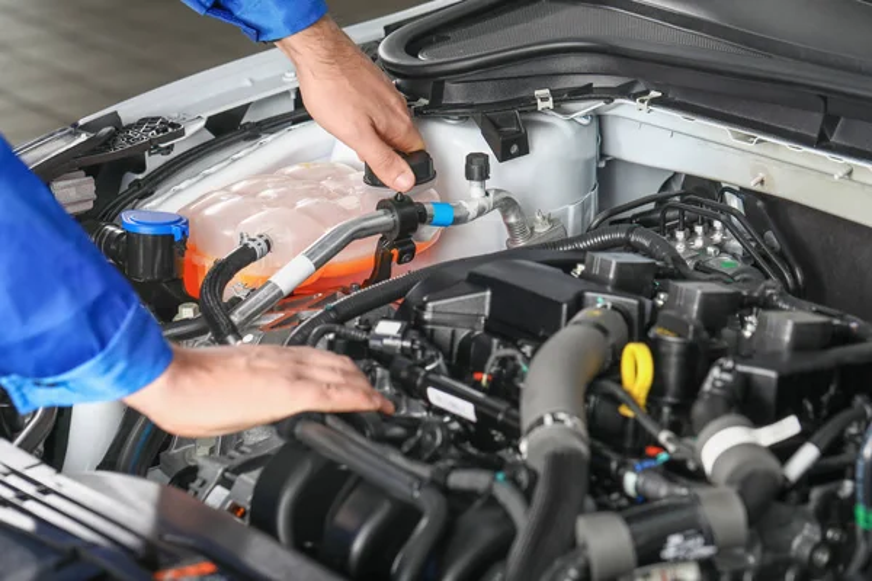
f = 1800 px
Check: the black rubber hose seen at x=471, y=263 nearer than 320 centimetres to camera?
yes
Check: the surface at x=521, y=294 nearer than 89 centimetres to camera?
no
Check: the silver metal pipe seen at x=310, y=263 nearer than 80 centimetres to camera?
no
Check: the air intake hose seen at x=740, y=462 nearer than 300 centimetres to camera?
yes
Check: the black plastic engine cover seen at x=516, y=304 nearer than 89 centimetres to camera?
no
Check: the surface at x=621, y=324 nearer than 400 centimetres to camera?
yes
